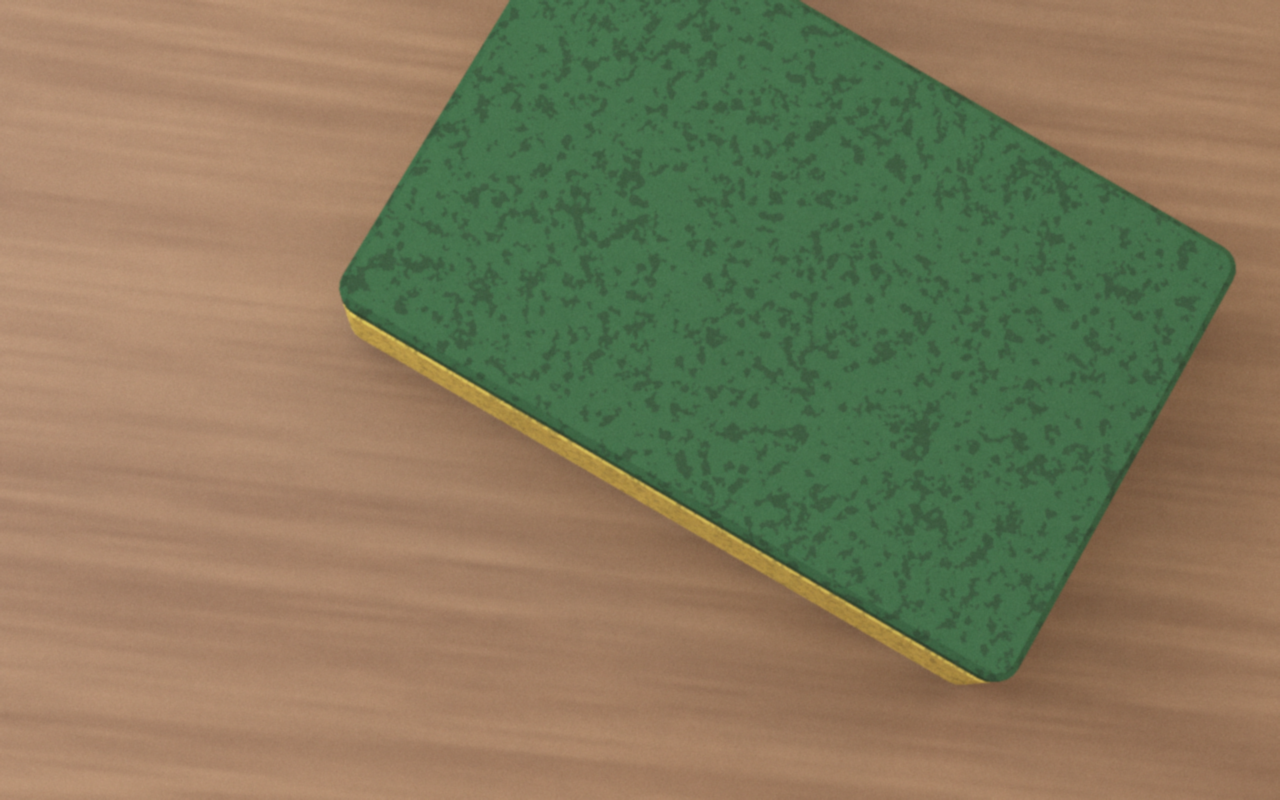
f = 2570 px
From where this photo was taken, how far away is the point at (269, 504)? No need to be exact. Say it as you would aloud.

Thirty-five centimetres

What's the distance from my viewpoint to the point at (1242, 670)? No need to be exact. Say it as you would aloud.

Thirty-six centimetres

How far away does the point at (930, 480) sit from the point where this was shot? No need to be exact. Say it as you would aloud.

Thirty-three centimetres

How far is the sponge located at (793, 305) from me, looking through this camera? No need to be exact. Say it as you would aloud.

Thirty-three centimetres

Depth reading at the point at (1178, 369)? No need to be exact. Say it as you would aloud.

Thirty-three centimetres

What distance is the point at (663, 318) from the camera at? No need to be exact. Say it as you would aloud.

Thirty-three centimetres

the camera and the point at (1254, 134) more than 75 centimetres apart?

No

How far away from the viewer does the point at (1074, 511) sit? No need to be exact. Say it as you would aloud.

Thirty-three centimetres

